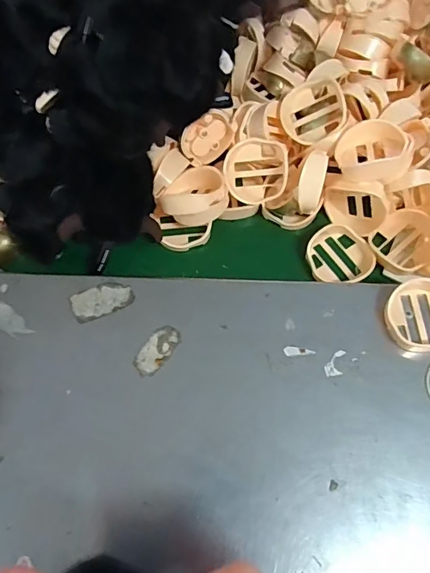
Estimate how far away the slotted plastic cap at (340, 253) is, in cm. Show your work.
Edges: (305, 256), (375, 256)
Physical size ≈ 6.2 cm
Size in the image = 375 − 305 = 70 px
Focal length ≈ 450 px
Depth = focal length × physical size ÷ size in the image = 450 × 6.2 ÷ 70 = 39.9 cm
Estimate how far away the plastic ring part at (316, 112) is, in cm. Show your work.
Edges: (278, 112), (347, 112)
Physical size ≈ 6.2 cm
Size in the image = 347 − 278 = 69 px
Depth = focal length × physical size ÷ size in the image = 450 × 6.2 ÷ 69 = 40.4 cm
